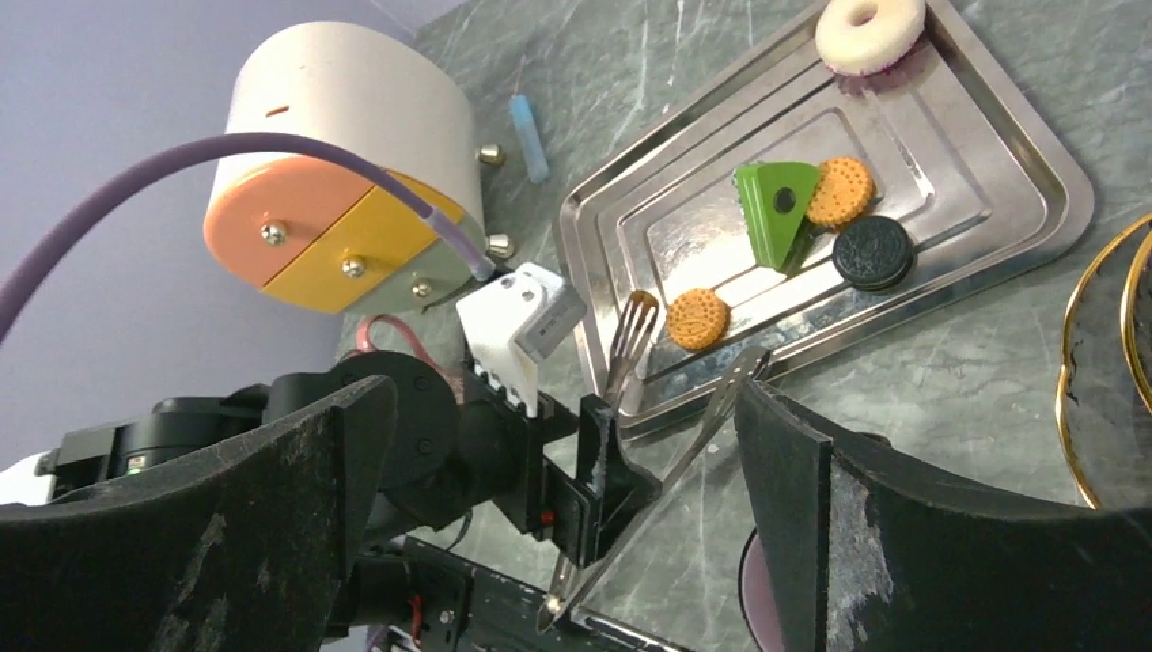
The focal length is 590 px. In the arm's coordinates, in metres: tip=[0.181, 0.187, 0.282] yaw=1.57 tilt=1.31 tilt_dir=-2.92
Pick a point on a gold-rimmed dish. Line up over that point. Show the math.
Gold-rimmed dish: pixel (1103, 394)
Spot straight below the gripper: (875, 483)
Offset right in the picture ≈ 0.114 m
Offset up in the picture ≈ 0.035 m
Picture right, in the arm's axes = (cos(yaw), sin(yaw)) = (cos(1.57), sin(1.57)) = (0.001, 1.000)
Picture up, in the arm's axes = (-sin(yaw), cos(yaw)) = (-1.000, 0.001)
Move = offset right × picture right + offset up × picture up = 0.114 × (0.001, 1.000) + 0.035 × (-1.000, 0.001) = (-0.035, 0.114) m
New position = tip + move = (0.181, 0.187) + (-0.035, 0.114) = (0.146, 0.301) m
Distance to move = √((-0.035)² + 0.114²) = 0.119 m
Lined up before moving (within 0.02 m)? 0.119 ≥ 0.02, so no
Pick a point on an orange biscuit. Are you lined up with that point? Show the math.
Orange biscuit: pixel (697, 318)
Spot straight below the gripper: (875, 483)
Offset right in the picture ≈ -0.101 m
Offset up in the picture ≈ 0.124 m
Picture right, in the arm's axes = (cos(yaw), sin(yaw)) = (cos(1.57), sin(1.57)) = (0.001, 1.000)
Picture up, in the arm's axes = (-sin(yaw), cos(yaw)) = (-1.000, 0.001)
Move = offset right × picture right + offset up × picture up = -0.101 × (0.001, 1.000) + 0.124 × (-1.000, 0.001) = (-0.124, -0.101) m
New position = tip + move = (0.181, 0.187) + (-0.124, -0.101) = (0.057, 0.086) m
Distance to move = √((-0.124)² + (-0.101)²) = 0.160 m
Lined up (within 0.02 m)? 0.160 ≥ 0.02, so no
